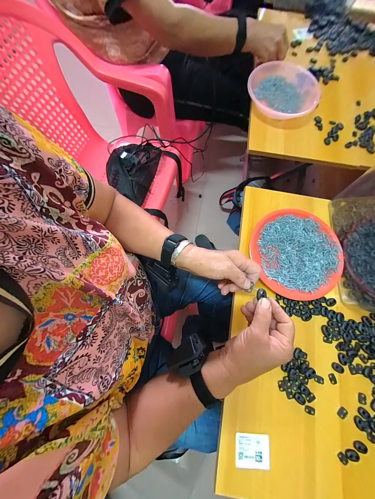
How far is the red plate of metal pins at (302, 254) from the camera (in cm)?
35.7
